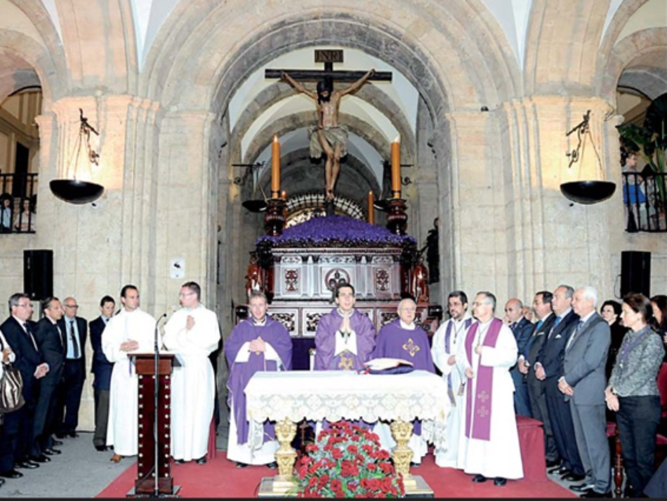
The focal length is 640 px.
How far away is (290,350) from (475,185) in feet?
14.3

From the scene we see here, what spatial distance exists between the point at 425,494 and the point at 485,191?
548cm

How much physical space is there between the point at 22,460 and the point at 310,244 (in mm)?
4848

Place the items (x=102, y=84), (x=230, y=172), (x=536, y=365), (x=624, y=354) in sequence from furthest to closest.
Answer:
(x=230, y=172)
(x=102, y=84)
(x=536, y=365)
(x=624, y=354)

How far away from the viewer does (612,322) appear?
6848 mm

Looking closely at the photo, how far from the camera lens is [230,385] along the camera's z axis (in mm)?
6301

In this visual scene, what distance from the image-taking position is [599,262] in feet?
28.7

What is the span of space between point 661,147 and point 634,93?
9.17ft

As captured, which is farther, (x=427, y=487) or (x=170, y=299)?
(x=170, y=299)

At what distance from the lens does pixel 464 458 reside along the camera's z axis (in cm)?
577

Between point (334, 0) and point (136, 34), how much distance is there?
121 inches

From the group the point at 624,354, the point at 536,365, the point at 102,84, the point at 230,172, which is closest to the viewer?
the point at 624,354

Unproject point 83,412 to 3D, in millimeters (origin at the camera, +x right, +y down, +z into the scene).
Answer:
(-3193, 2079, 8148)

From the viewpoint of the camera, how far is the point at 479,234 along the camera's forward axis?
935cm

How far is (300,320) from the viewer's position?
30.8 ft

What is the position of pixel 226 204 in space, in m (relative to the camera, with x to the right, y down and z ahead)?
(-2.55, -1.09, 15.15)

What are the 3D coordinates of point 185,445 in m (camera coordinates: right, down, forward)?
(-1.44, 1.91, 6.22)

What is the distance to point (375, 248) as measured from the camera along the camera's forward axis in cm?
956

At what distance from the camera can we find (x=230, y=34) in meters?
9.66

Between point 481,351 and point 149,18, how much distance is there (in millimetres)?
6606

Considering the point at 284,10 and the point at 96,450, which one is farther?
the point at 284,10

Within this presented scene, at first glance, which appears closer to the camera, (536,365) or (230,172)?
(536,365)

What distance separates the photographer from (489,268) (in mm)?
9266
